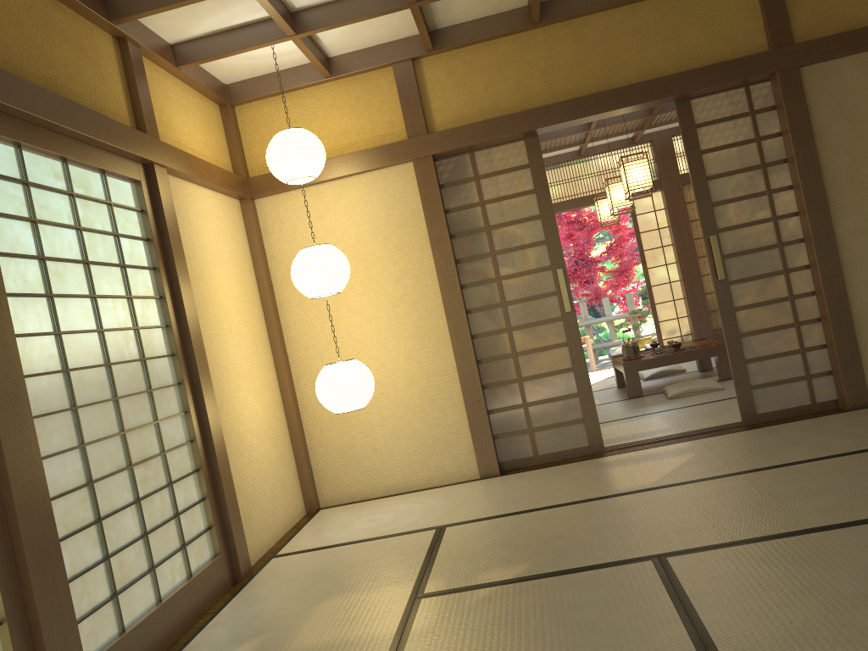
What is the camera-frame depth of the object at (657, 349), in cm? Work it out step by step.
Edges: (643, 349), (673, 349)
True span across the line of sight ≈ 32.1 cm
Span in pixels = 673 − 643 = 30 px
Focal length ≈ 750 px
Depth = focal length × true span / span in pixels = 750 × 32.1 / 30 = 802.5 cm
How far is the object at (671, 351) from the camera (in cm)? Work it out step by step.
Edges: (651, 354), (697, 347)
True span across the line of sight ≈ 45.2 cm
Span in pixels = √((697 − 651)² + (354 − 347)²) = 47 px
Depth = focal length × true span / span in pixels = 750 × 45.2 / 47 = 721.3 cm
